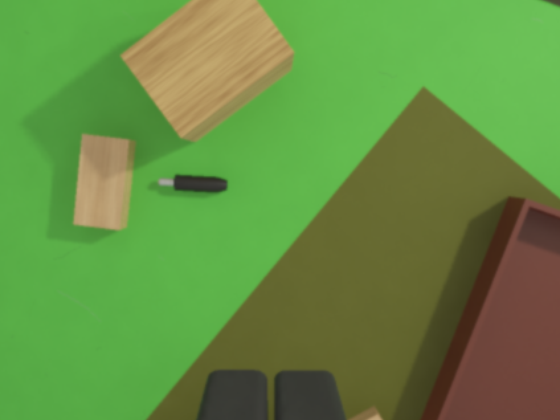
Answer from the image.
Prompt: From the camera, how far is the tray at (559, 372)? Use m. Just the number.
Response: 0.433

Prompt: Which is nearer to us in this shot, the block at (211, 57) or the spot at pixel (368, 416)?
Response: block at (211, 57)

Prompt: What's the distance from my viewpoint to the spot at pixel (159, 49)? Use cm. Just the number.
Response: 35.3

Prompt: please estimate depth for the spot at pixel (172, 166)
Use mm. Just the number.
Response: 425

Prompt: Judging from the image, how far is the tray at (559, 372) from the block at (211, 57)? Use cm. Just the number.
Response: 30.9

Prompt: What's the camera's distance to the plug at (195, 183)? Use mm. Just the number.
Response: 415

